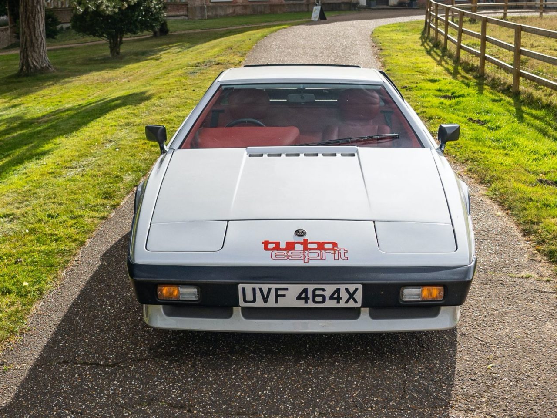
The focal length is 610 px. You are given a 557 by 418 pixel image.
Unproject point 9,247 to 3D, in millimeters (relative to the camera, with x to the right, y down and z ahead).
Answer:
(-2162, 313, 4917)

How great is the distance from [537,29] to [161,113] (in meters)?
6.03

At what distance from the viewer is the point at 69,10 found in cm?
3576

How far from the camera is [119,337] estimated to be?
346cm

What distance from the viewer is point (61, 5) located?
3654cm

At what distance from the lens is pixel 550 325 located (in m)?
3.52

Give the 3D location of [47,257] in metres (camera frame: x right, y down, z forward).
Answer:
(-1.77, 0.37, 4.68)

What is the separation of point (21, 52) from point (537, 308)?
17.9 m

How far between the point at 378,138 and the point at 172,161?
4.45ft

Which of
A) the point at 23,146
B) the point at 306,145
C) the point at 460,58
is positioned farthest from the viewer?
the point at 460,58

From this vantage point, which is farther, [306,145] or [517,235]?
[517,235]

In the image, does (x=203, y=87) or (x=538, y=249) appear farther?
(x=203, y=87)

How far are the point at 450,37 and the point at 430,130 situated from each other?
27.1 ft

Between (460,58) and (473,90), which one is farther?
(460,58)

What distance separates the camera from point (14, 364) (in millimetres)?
3238

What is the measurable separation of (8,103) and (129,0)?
5.18m

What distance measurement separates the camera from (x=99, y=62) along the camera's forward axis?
69.4 feet

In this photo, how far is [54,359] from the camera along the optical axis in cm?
326

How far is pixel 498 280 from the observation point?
4108 mm

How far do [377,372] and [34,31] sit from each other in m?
17.2

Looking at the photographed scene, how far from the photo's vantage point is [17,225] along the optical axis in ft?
17.9

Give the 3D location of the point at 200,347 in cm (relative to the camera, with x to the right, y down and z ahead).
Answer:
(-43, 76, 334)

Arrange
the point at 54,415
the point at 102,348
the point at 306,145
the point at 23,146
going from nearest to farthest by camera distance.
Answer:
the point at 54,415 → the point at 102,348 → the point at 306,145 → the point at 23,146
